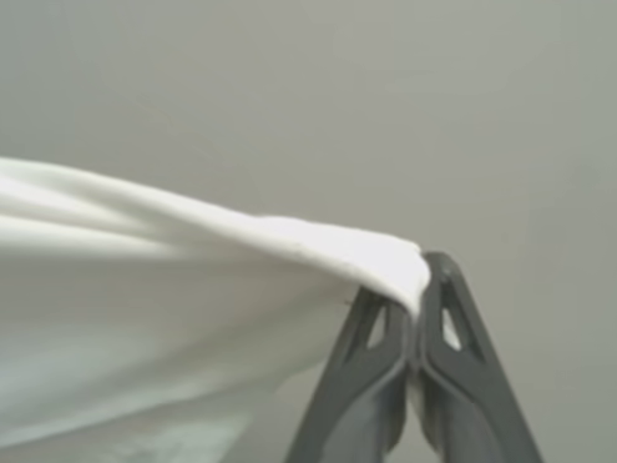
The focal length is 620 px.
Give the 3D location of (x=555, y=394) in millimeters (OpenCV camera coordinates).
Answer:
(233, 155, 556)

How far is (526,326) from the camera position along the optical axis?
0.52 metres

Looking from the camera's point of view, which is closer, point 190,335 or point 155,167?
point 190,335

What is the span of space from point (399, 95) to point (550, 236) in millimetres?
168

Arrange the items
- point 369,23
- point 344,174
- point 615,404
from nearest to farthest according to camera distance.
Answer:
point 369,23, point 344,174, point 615,404

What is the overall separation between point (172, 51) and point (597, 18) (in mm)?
301

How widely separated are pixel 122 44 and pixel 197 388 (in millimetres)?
391

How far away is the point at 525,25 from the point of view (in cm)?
39.3

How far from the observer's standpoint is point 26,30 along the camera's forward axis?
1.570ft

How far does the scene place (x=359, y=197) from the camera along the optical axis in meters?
0.49

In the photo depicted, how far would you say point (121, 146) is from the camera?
0.51 meters

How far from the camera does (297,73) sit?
0.45 metres

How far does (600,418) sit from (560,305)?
0.14 m

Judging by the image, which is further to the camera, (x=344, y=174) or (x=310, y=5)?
(x=344, y=174)

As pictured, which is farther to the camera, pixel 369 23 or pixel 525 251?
pixel 525 251

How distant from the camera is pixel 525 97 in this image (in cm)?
41.9

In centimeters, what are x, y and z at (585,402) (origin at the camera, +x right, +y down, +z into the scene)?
(26.1, 16.2, 55.4)

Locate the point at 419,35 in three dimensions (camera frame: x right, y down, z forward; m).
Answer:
(0.077, -0.136, 0.413)

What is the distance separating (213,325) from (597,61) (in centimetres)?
37.2

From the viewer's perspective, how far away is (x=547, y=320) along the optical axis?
51.4 cm

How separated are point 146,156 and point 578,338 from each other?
1.309 feet

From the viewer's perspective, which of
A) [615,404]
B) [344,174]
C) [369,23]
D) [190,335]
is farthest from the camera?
[615,404]

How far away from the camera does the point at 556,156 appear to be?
0.44 meters
